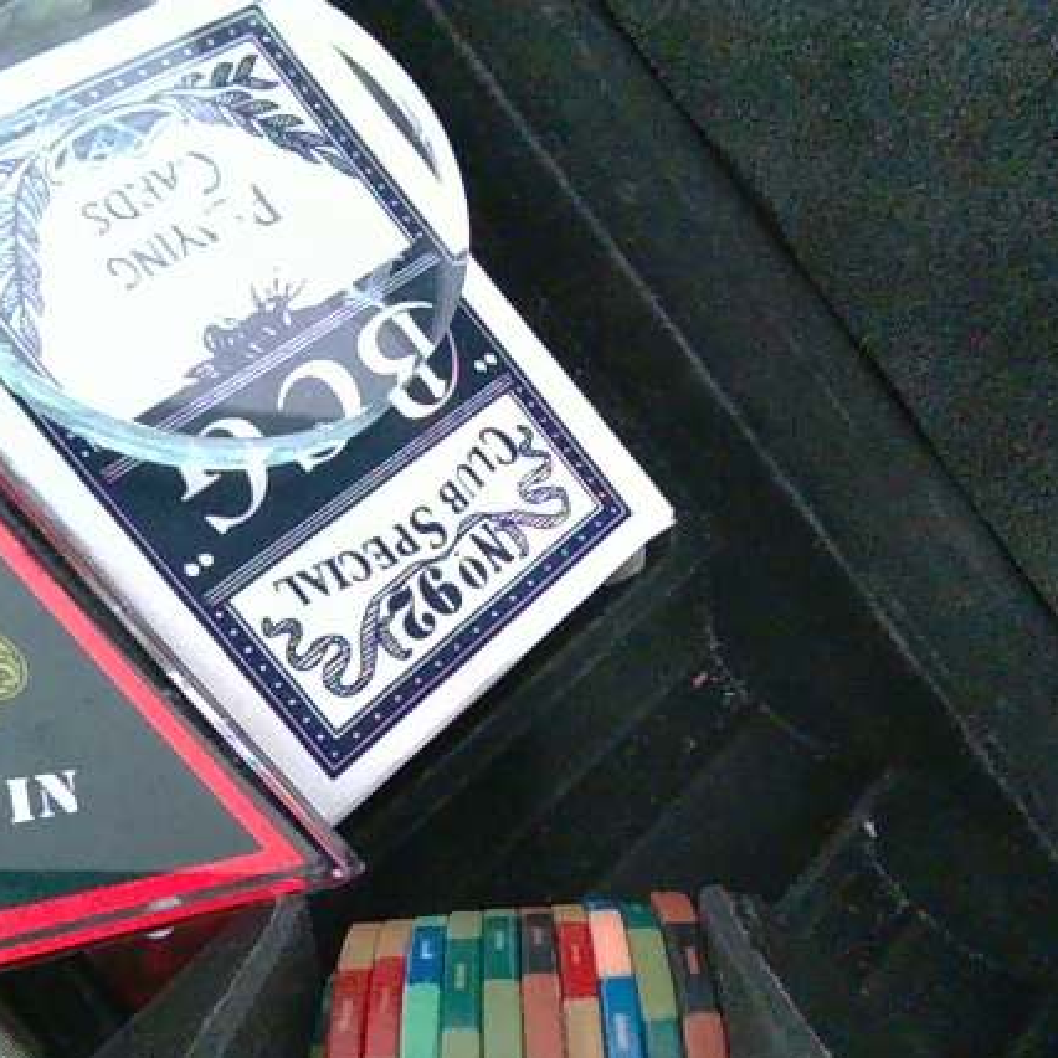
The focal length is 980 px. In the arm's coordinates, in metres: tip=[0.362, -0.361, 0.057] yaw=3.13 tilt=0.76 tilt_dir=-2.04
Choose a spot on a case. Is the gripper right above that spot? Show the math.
Case: at (830, 714)
Spot straight below the gripper: (507, 959)
Error right in the image ≈ 0.063 m
Error up in the image ≈ 0.029 m
Image right, in the arm's axes = (cos(yaw), sin(yaw)) = (cos(3.13), sin(3.13)) = (-1.000, 0.012)
Image up, in the arm's axes = (-sin(yaw), cos(yaw)) = (-0.012, -1.000)
Move = error right * image right + error up * image up = 0.063 * (-1.000, 0.012) + 0.029 * (-0.012, -1.000) = (-0.063, -0.028) m
Goal = tip + move = (0.362, -0.361) + (-0.063, -0.028) = (0.299, -0.389) m
Length of the move = sqrt((-0.063)^2 + (-0.028)^2) = 0.069 m
Lined up (within 0.02 m)? 0.069 >= 0.02, so no
